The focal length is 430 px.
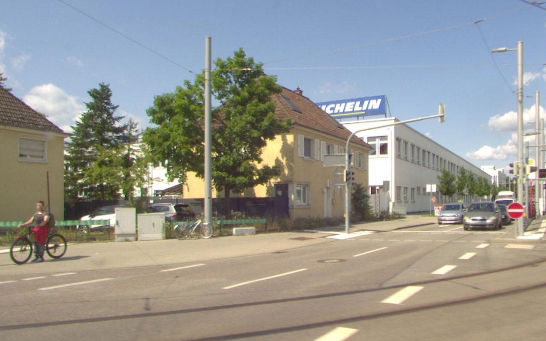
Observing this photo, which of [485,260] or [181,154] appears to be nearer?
[485,260]

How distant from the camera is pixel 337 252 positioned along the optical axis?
14001 millimetres

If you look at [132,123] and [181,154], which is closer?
[181,154]

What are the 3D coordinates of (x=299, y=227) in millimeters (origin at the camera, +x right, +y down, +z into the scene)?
(1476, 3019, 23661)

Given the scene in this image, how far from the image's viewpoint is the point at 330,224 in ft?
89.4

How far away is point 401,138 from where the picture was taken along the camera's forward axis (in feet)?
155

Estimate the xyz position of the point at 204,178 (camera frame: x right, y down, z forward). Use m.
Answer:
(-3.69, 0.43, 24.02)

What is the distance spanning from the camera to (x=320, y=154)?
28965 mm

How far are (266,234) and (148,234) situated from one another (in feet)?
18.0

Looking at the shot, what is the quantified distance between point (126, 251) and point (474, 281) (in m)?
11.9

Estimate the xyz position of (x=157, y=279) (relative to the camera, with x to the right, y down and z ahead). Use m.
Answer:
(-2.43, 2.23, 9.26)

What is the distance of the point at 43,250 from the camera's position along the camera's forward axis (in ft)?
44.3

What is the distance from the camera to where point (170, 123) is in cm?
2511

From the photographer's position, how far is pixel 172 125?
2221 centimetres

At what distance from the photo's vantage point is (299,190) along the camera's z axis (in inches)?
1060

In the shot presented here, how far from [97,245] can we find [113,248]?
164 centimetres

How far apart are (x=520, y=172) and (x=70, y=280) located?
1743cm

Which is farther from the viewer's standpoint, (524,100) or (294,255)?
(524,100)

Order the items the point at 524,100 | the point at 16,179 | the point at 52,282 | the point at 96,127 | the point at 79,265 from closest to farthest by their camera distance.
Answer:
1. the point at 52,282
2. the point at 79,265
3. the point at 524,100
4. the point at 16,179
5. the point at 96,127

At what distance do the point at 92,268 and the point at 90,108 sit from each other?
41.5 meters

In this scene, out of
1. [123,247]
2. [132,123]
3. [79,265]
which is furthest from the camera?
[132,123]

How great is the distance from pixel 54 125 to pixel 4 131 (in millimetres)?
3336

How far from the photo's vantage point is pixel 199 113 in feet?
85.6
